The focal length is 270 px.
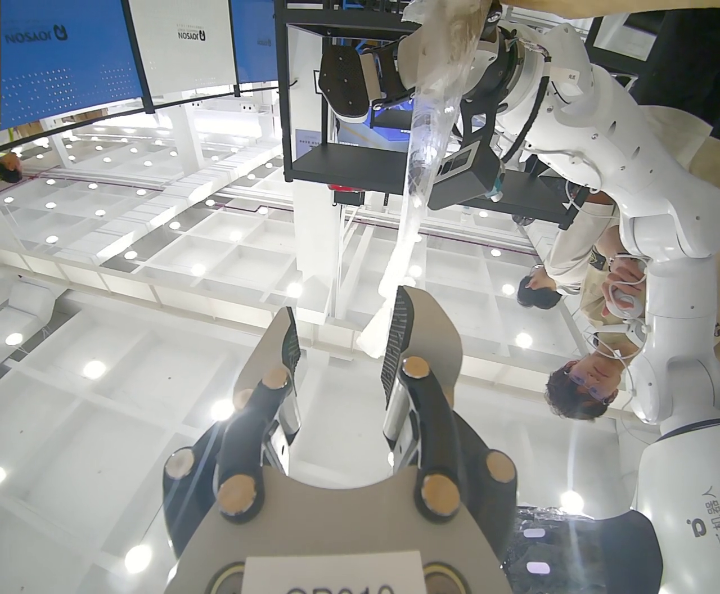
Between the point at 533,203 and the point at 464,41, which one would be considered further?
the point at 533,203

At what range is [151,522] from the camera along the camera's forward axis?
127.90 inches

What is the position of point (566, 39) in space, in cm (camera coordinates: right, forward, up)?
(20.7, 22.3, 25.7)

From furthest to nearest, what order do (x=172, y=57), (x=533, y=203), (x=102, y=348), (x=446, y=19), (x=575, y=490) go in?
(x=102, y=348) > (x=575, y=490) > (x=172, y=57) > (x=533, y=203) > (x=446, y=19)

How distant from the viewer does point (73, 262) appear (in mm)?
4358

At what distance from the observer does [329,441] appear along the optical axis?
3.657 metres

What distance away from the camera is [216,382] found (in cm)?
405.5

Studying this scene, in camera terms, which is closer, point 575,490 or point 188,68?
point 188,68

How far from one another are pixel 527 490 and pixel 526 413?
0.937m

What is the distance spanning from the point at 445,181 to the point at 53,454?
5796 mm

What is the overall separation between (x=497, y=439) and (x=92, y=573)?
5.244 metres

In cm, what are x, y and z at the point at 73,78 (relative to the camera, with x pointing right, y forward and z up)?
(-171.0, 144.8, 141.8)

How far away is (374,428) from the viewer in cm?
371.3

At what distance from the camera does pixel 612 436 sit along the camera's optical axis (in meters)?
3.482

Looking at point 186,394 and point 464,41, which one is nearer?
point 464,41

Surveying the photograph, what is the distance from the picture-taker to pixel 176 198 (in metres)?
5.177

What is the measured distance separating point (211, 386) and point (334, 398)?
1.811 meters

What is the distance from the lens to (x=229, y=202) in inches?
237.05

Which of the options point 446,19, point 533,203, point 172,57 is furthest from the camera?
point 172,57

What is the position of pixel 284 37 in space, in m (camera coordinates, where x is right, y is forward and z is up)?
(-0.151, 0.571, 0.615)

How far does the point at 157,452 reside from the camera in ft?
11.908

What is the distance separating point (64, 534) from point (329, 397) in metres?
3.671

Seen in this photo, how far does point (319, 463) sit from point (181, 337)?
2.931 m
